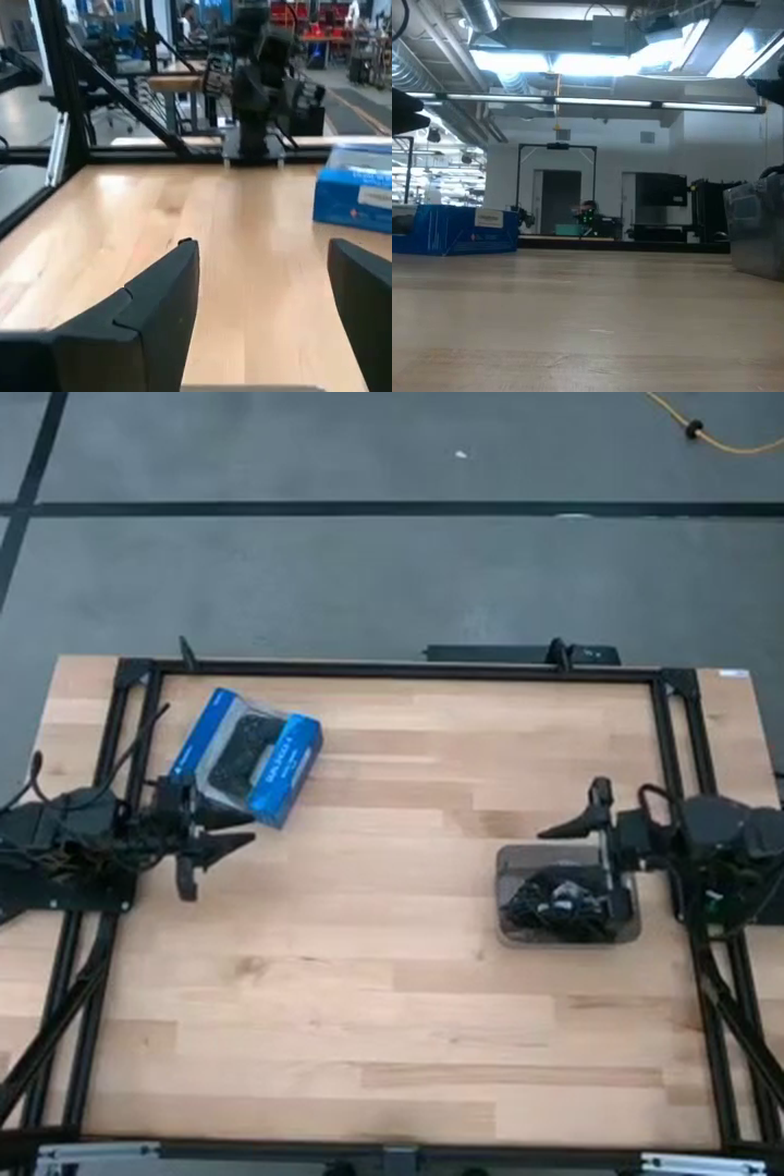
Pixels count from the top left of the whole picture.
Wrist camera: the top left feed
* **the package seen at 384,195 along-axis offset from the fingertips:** 33 cm
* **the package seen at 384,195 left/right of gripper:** Right
